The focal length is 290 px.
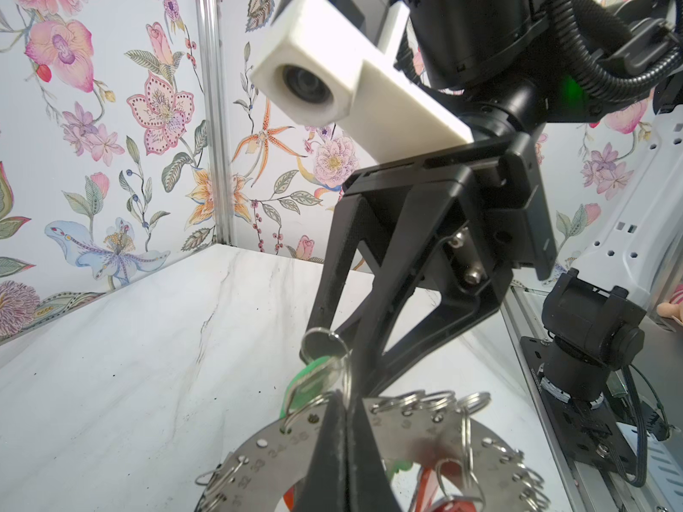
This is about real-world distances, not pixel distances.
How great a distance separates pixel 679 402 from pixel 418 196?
0.534m

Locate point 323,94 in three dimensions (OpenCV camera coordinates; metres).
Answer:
(-0.006, -0.054, 0.101)

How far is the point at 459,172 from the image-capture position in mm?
108

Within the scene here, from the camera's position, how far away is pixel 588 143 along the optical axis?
0.541 m

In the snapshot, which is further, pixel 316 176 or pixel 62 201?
pixel 316 176

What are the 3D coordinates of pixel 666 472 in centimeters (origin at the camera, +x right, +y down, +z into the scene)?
(33.7, 20.9, 29.8)

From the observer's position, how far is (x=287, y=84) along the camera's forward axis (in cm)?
10.1

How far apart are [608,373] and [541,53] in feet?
1.181

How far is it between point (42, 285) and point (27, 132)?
222 mm

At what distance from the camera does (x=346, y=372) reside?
4.14 inches

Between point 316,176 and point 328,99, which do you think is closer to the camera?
point 328,99

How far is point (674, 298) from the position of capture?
21.63 inches

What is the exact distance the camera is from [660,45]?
15.5cm

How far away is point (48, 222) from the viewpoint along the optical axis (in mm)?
470

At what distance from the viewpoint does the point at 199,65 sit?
68.8 centimetres

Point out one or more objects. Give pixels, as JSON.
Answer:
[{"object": "keyring", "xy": [424, 436]}]

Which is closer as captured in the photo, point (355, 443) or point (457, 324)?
point (355, 443)

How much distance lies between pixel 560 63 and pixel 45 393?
1.845 ft
